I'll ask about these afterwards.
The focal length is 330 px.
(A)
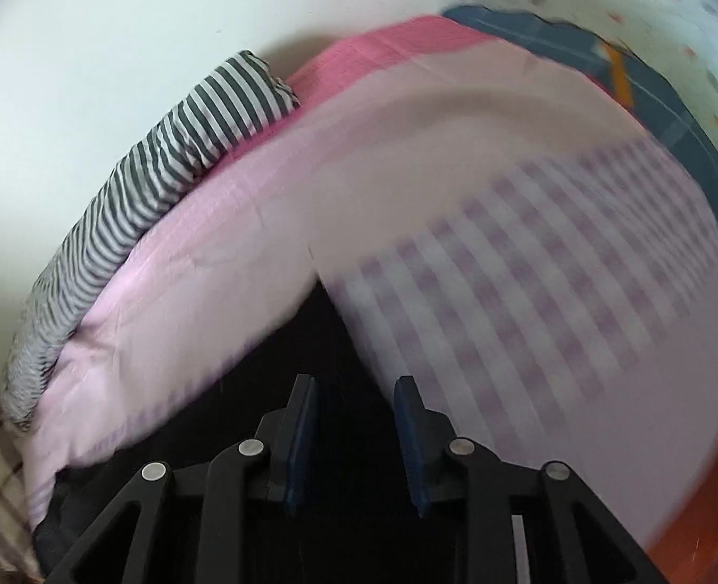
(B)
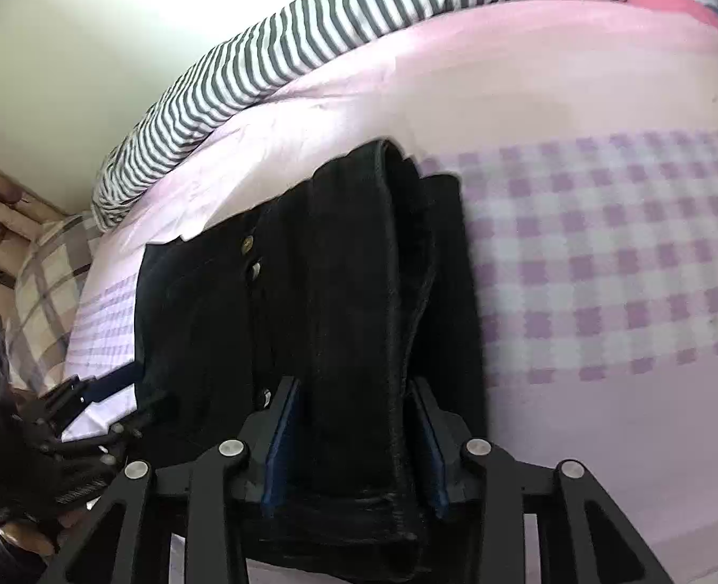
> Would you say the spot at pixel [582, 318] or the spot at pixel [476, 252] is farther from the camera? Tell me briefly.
The spot at pixel [476, 252] sits farther back.
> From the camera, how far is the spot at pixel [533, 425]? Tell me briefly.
11.3 cm or so.
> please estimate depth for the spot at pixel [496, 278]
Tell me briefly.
The spot at pixel [496, 278] sits about 14.7 cm away.
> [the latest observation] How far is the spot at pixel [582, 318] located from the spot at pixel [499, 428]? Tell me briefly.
Roughly 6.1 cm in a straight line.
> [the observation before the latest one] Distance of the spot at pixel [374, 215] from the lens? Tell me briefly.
Depth: 22.7 cm.
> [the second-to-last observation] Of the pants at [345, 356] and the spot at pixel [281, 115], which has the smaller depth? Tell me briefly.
The pants at [345, 356], it seems.
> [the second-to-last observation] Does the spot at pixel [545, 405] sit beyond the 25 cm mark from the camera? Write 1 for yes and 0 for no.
0
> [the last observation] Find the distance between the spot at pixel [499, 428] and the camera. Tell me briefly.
About 12.0 cm from the camera.
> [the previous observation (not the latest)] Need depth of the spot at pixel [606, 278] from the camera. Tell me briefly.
14.6 cm from the camera.
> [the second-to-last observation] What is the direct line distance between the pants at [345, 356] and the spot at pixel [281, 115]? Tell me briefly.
They're about 29.3 cm apart.
